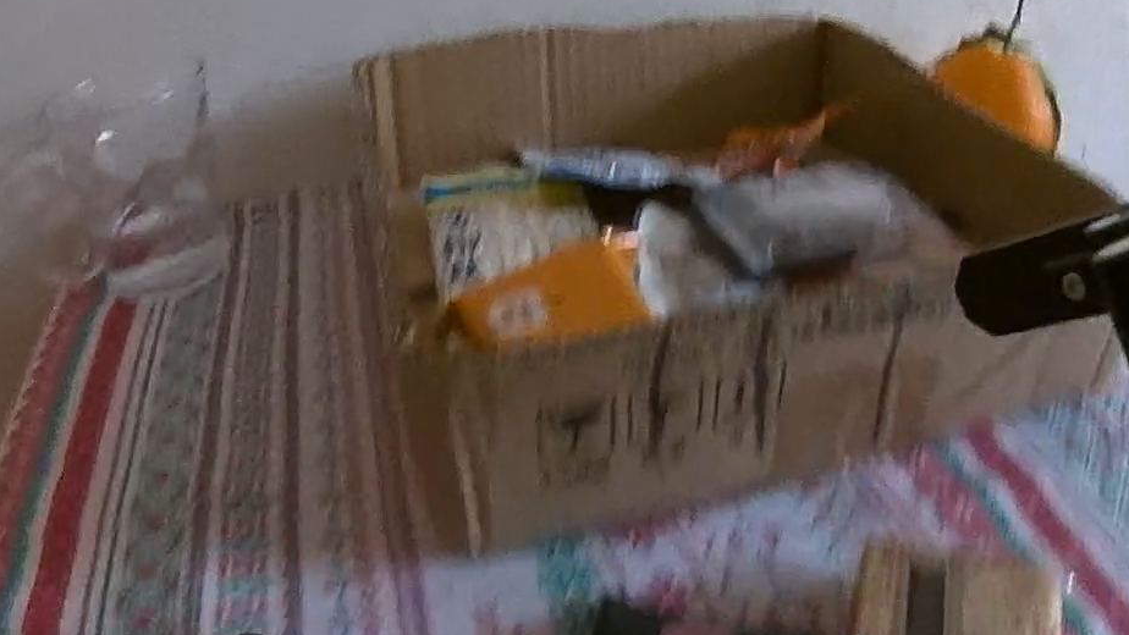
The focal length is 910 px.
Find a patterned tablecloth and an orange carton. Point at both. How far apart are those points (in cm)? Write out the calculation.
Patterned tablecloth: pixel (199, 443), depth ≈ 30.9 cm
Orange carton: pixel (554, 305), depth ≈ 26.3 cm
Difference across the image ≈ 13.3 cm
Depth difference = 30.9 - 26.3 = 4.6 cm
Total distance = sqrt(difference across the image^2 + depth difference^2) = sqrt(13.3^2 + 4.6^2) = 14.1 cm
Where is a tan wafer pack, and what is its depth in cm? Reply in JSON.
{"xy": [993, 627], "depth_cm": 20.5}
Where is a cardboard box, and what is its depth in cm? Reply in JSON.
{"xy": [664, 419], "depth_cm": 24.0}
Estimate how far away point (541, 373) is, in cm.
22.0
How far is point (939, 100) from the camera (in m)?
0.365
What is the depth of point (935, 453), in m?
0.285
